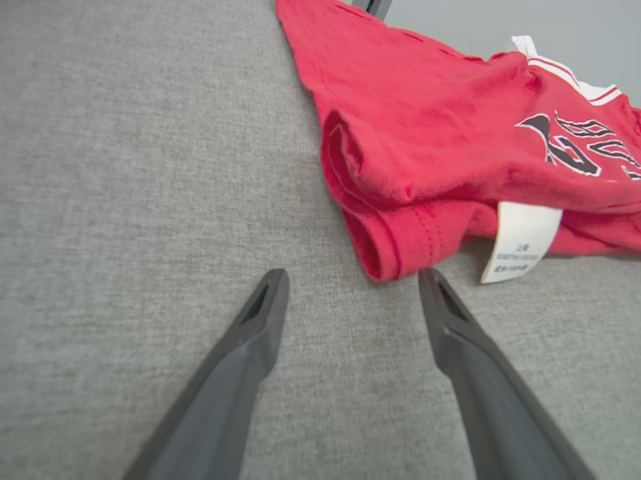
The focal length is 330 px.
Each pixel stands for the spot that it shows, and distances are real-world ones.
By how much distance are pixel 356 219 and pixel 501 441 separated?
0.077m

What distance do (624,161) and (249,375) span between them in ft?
0.971

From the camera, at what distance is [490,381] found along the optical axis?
62mm

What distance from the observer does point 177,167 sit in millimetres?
114

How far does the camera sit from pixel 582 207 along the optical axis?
4.54 inches

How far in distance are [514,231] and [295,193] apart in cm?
8.0

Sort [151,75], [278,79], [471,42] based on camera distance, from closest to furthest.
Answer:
[151,75]
[278,79]
[471,42]

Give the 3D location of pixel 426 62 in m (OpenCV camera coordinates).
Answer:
(0.074, -0.124, 0.225)

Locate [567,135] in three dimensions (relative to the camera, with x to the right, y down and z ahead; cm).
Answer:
(18.6, -8.0, 22.7)

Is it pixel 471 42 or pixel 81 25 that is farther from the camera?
pixel 471 42

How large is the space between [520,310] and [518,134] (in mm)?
115

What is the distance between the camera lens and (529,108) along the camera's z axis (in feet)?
0.741

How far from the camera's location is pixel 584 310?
0.451ft

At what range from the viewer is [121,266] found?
9.2 centimetres

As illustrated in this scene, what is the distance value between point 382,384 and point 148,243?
0.257 ft

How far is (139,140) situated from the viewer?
11.6 cm

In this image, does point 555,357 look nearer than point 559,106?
Yes

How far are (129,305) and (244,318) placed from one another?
1.15 inches

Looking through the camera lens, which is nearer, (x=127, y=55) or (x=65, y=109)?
(x=65, y=109)

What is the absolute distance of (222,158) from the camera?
12.2cm

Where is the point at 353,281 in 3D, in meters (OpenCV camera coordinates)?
(0.011, 0.014, 0.109)

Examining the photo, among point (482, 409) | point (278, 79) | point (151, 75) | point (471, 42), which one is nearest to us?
point (482, 409)

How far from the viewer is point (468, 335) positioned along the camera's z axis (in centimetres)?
7.2
